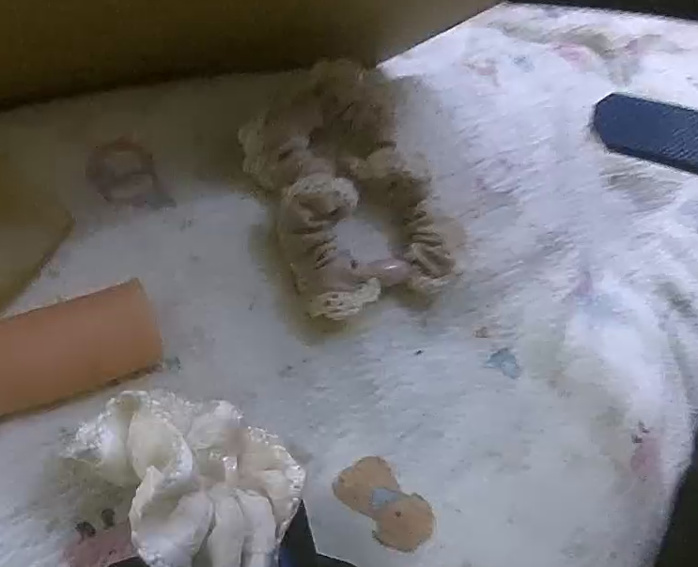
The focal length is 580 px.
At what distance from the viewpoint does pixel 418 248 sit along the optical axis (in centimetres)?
17.3

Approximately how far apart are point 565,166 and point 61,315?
0.640 feet

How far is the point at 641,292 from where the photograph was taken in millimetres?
230

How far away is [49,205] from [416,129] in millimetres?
124

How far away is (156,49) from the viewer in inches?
5.79

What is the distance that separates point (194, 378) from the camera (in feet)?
0.465

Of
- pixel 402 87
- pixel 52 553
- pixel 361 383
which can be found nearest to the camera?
pixel 52 553

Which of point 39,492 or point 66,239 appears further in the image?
point 66,239

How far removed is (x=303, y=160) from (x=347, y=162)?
0.016 metres

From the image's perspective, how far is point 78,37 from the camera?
0.120 metres

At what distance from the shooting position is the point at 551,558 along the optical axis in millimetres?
136

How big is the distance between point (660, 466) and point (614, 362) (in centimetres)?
4.0

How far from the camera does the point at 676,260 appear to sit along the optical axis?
0.240 m

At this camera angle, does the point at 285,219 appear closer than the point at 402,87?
Yes

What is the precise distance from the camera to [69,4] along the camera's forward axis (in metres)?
0.102

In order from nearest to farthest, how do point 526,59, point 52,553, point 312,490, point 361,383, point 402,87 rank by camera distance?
1. point 52,553
2. point 312,490
3. point 361,383
4. point 402,87
5. point 526,59

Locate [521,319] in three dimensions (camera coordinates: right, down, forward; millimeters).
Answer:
(58, 11, 186)

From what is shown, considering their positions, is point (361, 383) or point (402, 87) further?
point (402, 87)

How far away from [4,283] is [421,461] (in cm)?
11.9

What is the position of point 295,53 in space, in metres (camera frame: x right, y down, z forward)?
(-0.015, -0.078, 0.185)

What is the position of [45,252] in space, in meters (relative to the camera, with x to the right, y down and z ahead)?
(-0.079, -0.010, 0.137)

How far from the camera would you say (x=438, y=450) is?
0.502 feet

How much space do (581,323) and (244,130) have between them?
0.132 metres
